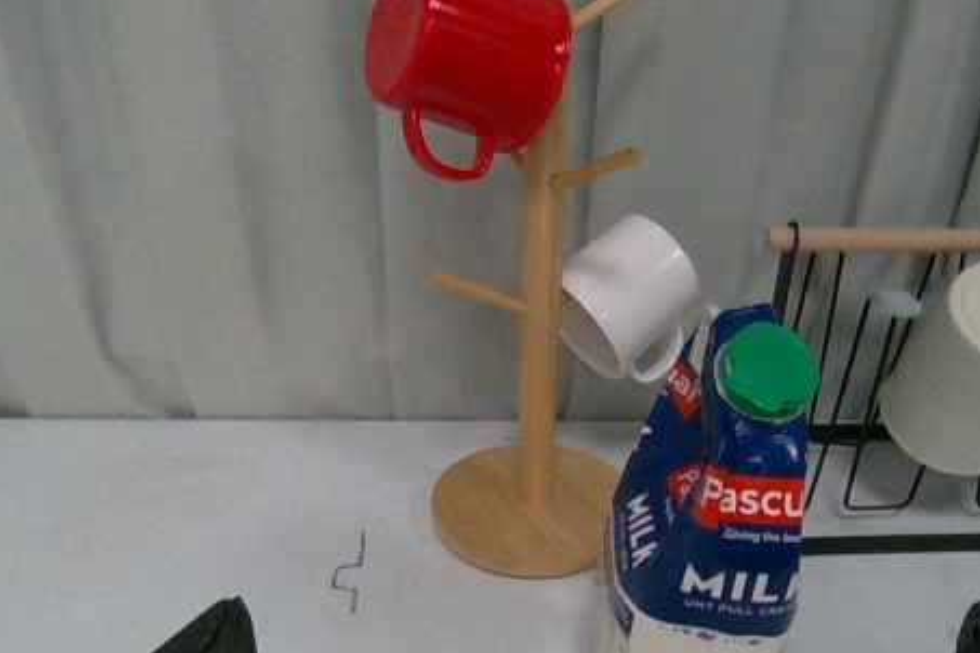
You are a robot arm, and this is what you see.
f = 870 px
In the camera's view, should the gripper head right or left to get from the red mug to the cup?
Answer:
Right.
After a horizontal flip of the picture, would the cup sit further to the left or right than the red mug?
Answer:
Left.
